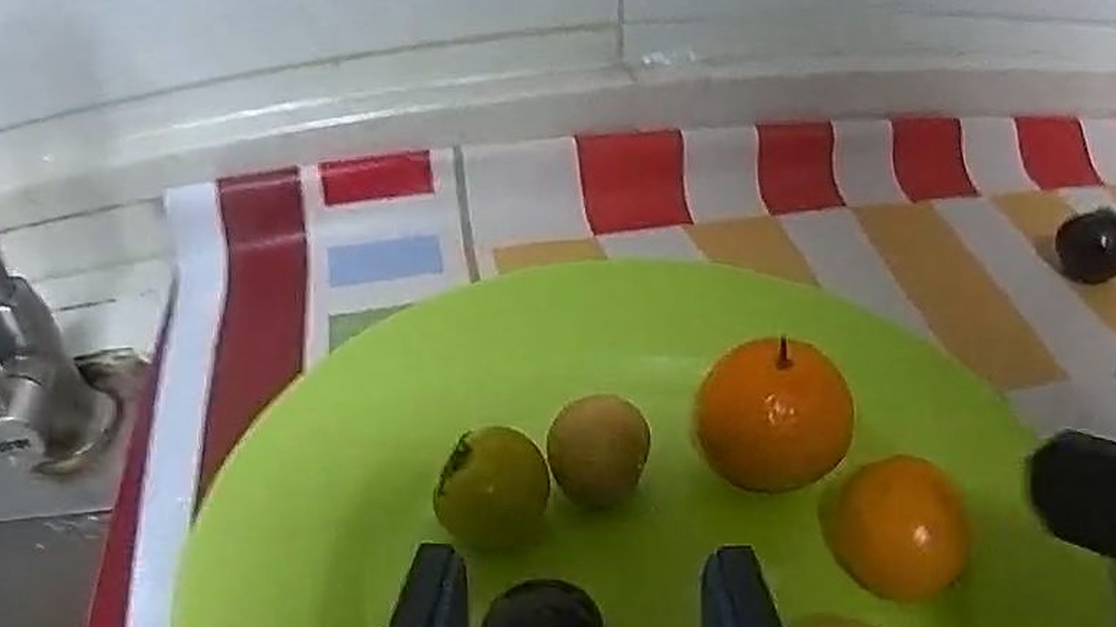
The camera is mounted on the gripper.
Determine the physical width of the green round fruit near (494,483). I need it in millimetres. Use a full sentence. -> A grasp on the green round fruit near (494,483) requires a jaw opening of about 26 mm.
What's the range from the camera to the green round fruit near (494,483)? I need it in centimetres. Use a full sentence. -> Measured from the camera, the green round fruit near (494,483) is 20.1 cm away.
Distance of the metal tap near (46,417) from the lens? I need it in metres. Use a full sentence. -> The metal tap near (46,417) is at a depth of 0.235 m.
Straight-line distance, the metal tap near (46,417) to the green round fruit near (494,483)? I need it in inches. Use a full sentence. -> The 3D distance between the metal tap near (46,417) and the green round fruit near (494,483) comes to 5.8 in.
